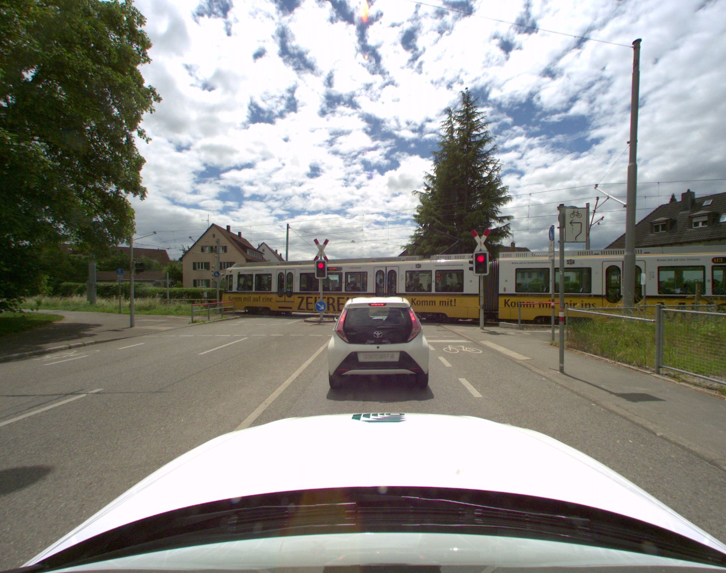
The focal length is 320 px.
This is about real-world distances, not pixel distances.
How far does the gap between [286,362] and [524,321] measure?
513 inches

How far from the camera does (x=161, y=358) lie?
792 cm

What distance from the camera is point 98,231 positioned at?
562 inches

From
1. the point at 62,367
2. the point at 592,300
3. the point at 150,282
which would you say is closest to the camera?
the point at 62,367

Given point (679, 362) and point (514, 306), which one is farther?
point (514, 306)

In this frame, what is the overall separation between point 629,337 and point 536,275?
10.9 m

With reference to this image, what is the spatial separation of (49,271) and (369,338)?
17743mm

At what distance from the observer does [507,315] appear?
1574cm

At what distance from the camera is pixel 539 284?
1509 centimetres

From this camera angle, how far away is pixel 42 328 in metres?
13.9

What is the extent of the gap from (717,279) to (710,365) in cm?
1340

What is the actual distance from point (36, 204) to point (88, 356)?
531 cm

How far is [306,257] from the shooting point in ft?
57.1

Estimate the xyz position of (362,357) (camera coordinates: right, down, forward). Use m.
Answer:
(0.00, 1.06, 4.88)

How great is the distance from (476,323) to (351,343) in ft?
44.6

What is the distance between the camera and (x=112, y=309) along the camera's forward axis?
954 inches

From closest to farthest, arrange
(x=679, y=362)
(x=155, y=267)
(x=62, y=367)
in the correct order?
(x=679, y=362), (x=62, y=367), (x=155, y=267)

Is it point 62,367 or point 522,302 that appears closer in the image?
point 62,367

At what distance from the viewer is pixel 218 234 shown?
55.0 metres

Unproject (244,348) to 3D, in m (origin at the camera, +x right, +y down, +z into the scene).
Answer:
(-3.28, 1.70, 9.12)

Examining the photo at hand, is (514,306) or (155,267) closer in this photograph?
(514,306)

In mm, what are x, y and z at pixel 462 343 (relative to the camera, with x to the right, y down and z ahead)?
(2977, 1697, 9553)

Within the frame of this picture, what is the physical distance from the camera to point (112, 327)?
1472 cm
